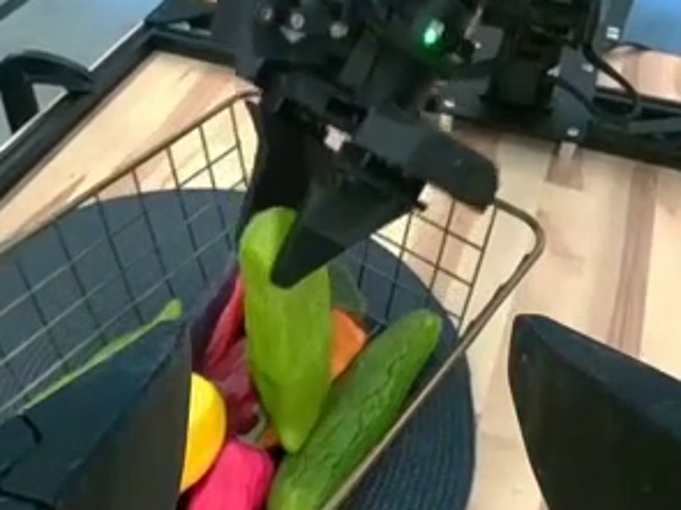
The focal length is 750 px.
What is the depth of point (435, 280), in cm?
54.7
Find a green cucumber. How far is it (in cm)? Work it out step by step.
Position in the image: (289, 315)
Endpoints: (248, 333), (330, 325)
Apparent span = √((330 − 248)² + (333 − 325)²) = 82 px
Real span ≈ 4.4 cm
Depth = focal length × real span / apparent span = 750 × 4.4 / 82 = 40.2 cm
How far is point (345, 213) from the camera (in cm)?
35.0
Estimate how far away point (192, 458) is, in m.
0.380
